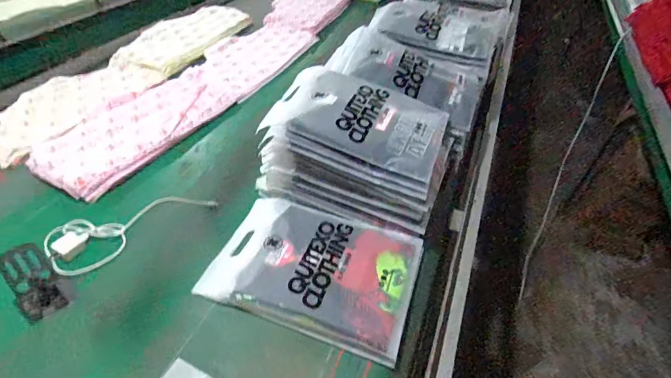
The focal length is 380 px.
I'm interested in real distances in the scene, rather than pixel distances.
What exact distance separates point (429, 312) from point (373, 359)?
0.143m

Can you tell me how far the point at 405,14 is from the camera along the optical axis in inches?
43.16

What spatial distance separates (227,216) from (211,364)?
325mm

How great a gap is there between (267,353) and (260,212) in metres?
0.297

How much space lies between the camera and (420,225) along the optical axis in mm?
745

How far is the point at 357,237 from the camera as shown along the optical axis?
29.31 inches

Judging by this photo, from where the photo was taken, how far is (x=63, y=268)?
0.709 meters

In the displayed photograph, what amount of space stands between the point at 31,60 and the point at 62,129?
65.3 cm

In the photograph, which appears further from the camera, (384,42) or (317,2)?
(317,2)

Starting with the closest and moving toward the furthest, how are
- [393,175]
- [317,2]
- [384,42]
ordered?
[393,175], [384,42], [317,2]

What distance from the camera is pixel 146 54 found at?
132.0cm

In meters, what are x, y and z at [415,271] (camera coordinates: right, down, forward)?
(0.146, 0.151, 0.703)

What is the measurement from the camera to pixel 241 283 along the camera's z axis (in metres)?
0.657

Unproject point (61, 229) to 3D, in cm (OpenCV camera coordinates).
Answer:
(-53.3, 7.8, 74.7)

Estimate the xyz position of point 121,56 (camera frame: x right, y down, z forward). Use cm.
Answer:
(-72.8, -45.0, 130.9)

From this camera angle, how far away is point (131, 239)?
763 millimetres

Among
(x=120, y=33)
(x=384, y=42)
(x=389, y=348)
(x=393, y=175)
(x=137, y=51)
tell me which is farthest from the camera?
(x=120, y=33)

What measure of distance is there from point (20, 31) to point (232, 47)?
2.998 ft

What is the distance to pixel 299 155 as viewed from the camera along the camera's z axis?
762 mm

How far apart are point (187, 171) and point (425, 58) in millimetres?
644

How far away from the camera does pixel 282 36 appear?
4.862ft

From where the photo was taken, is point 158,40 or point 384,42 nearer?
point 384,42

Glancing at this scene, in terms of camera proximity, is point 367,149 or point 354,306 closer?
point 354,306
